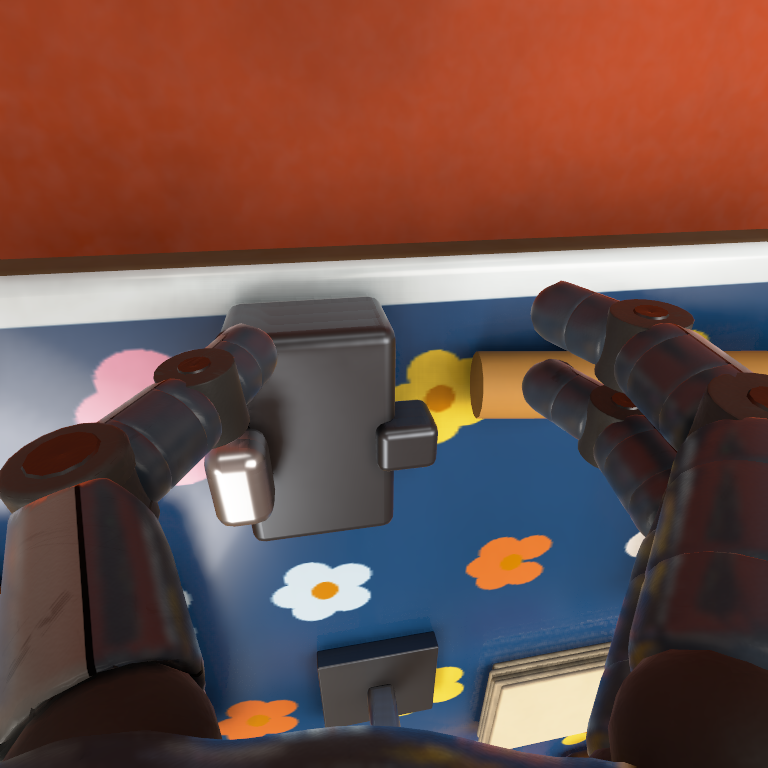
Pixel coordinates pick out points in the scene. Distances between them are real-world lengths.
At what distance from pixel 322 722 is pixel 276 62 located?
105.2cm

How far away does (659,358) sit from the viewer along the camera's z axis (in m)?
0.08

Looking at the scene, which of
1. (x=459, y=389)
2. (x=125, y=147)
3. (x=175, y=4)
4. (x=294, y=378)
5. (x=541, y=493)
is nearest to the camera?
(x=294, y=378)

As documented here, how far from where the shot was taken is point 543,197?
1057 millimetres

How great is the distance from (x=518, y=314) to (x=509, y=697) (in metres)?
0.44

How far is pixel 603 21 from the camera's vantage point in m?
0.91

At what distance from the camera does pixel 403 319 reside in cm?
28.7

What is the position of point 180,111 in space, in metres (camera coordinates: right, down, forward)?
(-0.387, -0.519, 0.857)

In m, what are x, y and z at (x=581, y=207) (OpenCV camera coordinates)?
(0.476, -0.425, 1.085)

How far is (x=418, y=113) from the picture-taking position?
3.044ft

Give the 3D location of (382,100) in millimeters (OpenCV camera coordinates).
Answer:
(-3, -570, 906)

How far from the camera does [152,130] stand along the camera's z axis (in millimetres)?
864

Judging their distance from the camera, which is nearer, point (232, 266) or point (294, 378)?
point (294, 378)

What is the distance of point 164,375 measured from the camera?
0.10m

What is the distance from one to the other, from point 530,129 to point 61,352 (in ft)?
3.38

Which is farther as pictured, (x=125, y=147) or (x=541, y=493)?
(x=125, y=147)

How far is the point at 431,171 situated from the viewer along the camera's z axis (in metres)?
0.99

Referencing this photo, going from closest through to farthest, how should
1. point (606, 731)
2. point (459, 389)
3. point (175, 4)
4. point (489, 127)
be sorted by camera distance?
1. point (606, 731)
2. point (459, 389)
3. point (175, 4)
4. point (489, 127)

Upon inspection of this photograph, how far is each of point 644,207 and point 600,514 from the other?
99.5 cm

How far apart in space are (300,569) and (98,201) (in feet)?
2.94

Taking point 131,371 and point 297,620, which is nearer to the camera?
point 131,371

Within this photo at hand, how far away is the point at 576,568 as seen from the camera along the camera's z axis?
1.483 feet

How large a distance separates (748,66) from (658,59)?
0.740 feet
